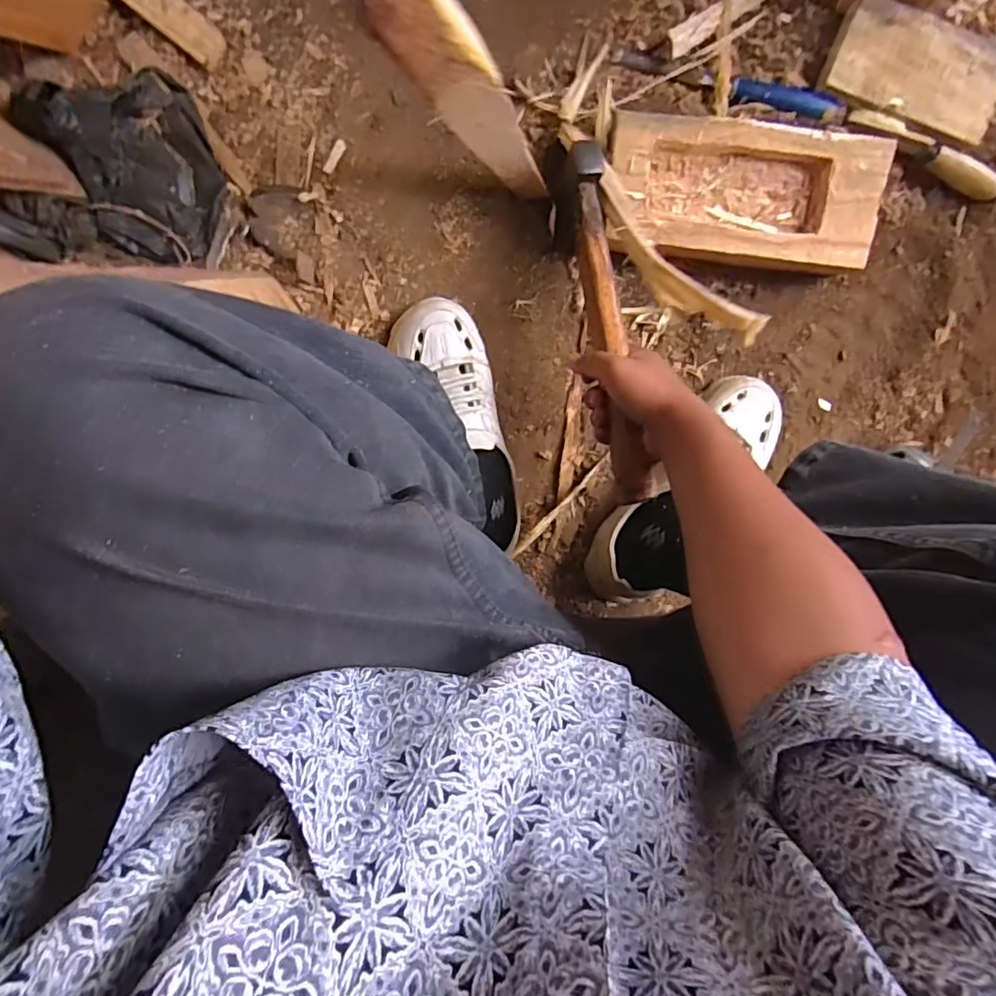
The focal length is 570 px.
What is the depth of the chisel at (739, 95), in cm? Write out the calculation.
Edge pixels: (614, 64), (846, 112)
True size ≈ 23.6 cm
Apparent size = √((846 - 614)² + (112 - 64)²) = 237 px
Depth = focal length × true size / apparent size = 570 × 23.6 / 237 = 56.8 cm
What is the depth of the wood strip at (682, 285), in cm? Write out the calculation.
Edge pixels: (599, 180), (760, 333)
True size ≈ 19.3 cm
Apparent size = √((760 - 599)² + (333 - 180)²) = 222 px
Depth = focal length × true size / apparent size = 570 × 19.3 / 222 = 49.6 cm
